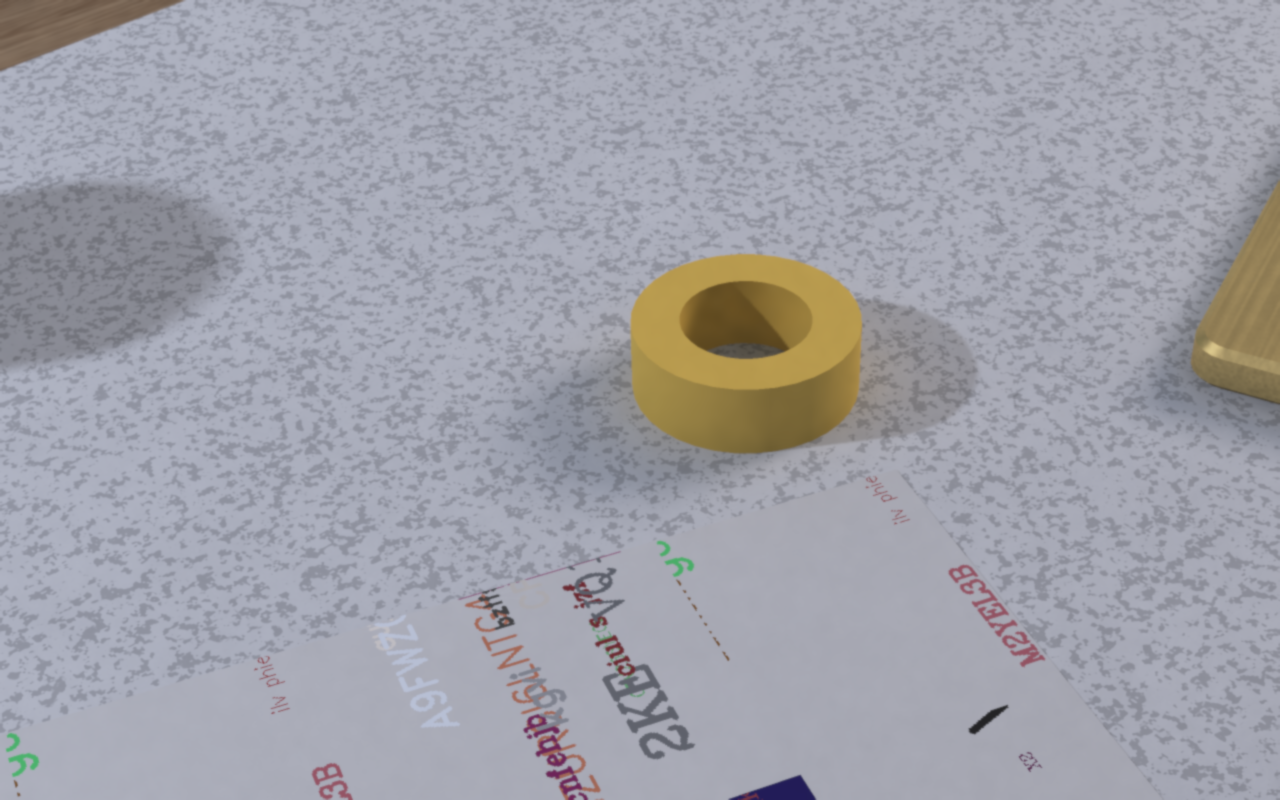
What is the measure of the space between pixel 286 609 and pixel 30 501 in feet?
0.245

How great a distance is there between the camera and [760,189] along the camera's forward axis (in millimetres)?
603

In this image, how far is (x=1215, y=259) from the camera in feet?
1.873

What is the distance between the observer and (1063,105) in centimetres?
63.5

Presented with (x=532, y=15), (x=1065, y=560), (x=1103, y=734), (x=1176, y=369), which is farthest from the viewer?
(x=532, y=15)

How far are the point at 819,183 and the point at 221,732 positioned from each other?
24.5 centimetres

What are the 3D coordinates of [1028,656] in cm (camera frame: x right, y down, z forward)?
(8.2, 5.4, 45.7)

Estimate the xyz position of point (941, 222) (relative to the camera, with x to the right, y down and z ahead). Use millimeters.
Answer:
(81, -48, 588)

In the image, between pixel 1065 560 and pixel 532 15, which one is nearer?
pixel 1065 560

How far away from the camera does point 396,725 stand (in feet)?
1.462

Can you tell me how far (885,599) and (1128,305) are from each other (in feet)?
0.424

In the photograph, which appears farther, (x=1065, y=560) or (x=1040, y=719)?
(x=1065, y=560)

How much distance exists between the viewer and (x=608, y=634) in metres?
0.465

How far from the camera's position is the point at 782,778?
0.432 metres

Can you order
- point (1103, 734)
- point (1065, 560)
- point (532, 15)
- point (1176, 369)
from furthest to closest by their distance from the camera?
point (532, 15) → point (1176, 369) → point (1065, 560) → point (1103, 734)

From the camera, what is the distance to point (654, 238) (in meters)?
0.585

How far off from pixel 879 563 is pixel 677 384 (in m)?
0.065

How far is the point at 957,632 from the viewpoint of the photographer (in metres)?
0.463

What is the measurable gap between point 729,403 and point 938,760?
0.107 m

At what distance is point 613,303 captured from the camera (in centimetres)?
56.2

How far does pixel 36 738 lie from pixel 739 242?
0.761 feet

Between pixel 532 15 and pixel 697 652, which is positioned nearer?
pixel 697 652

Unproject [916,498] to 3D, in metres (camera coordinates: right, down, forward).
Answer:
(0.063, 0.023, 0.498)
